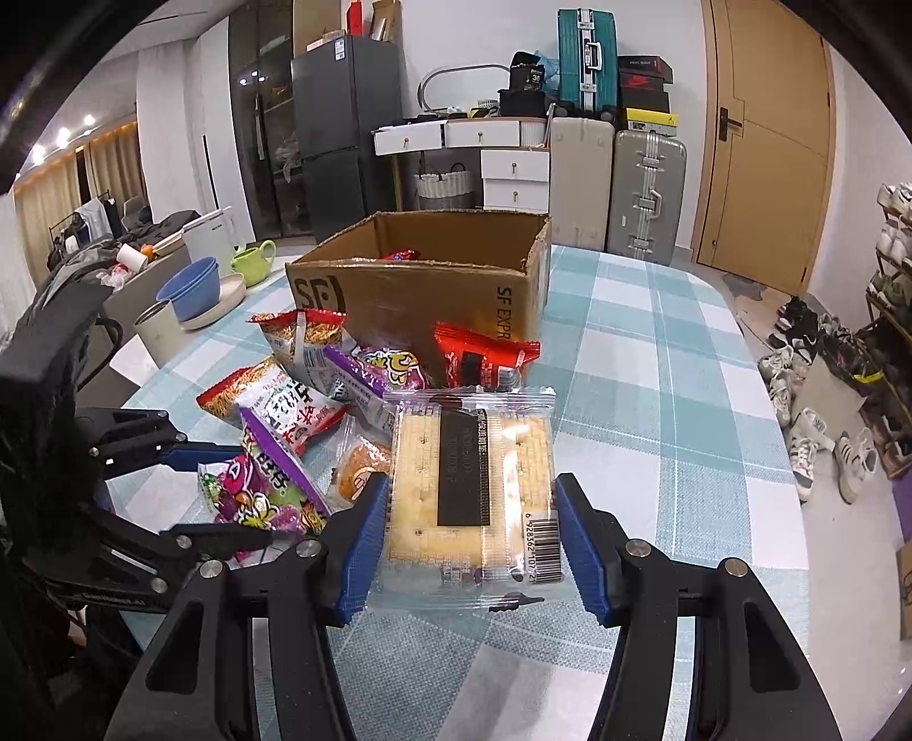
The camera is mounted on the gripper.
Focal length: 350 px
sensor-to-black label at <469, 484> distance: 12 centimetres.
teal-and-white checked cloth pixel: <655, 353>
